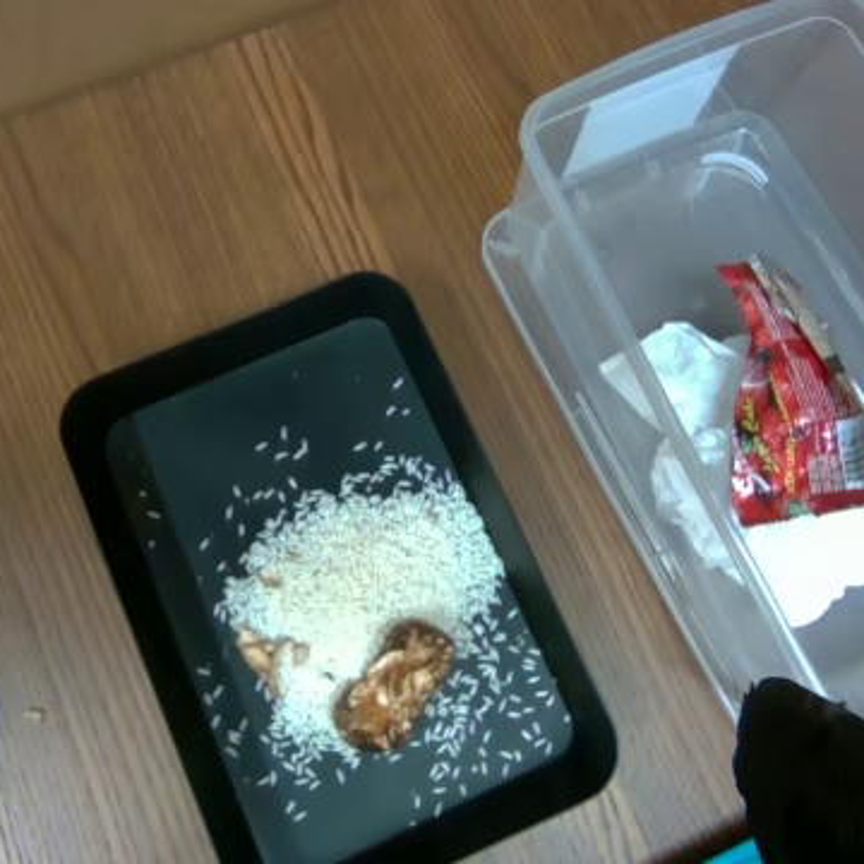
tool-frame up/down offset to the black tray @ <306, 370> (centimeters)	down: 8.2
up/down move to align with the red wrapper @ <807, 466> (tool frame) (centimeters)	down: 9.9
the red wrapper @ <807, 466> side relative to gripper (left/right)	right
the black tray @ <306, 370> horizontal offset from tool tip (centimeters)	left: 3.5
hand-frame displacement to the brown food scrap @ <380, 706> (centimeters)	right: 0.5, then down: 21.4, then forward: 21.2
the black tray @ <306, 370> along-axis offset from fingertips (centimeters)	32.4
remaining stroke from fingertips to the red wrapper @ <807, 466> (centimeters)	24.6
